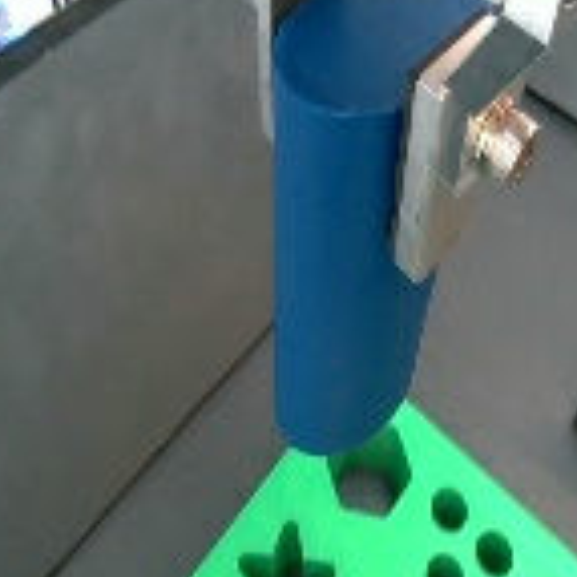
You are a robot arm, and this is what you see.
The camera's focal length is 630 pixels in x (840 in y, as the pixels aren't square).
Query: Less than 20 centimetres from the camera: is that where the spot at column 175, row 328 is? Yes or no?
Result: no
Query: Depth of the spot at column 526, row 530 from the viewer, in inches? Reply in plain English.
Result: From the viewpoint of this photo, the spot at column 526, row 530 is 14 inches away.
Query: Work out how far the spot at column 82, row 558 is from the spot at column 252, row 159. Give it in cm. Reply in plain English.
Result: The Euclidean distance from the spot at column 82, row 558 to the spot at column 252, row 159 measures 25 centimetres.
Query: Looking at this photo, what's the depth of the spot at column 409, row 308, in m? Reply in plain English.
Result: Relative to the camera, the spot at column 409, row 308 sits at a depth of 0.16 metres.
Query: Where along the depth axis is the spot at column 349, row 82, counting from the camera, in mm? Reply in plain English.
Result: From where the picture was taken, the spot at column 349, row 82 is about 125 millimetres away.
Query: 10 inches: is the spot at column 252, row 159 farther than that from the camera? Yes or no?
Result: yes
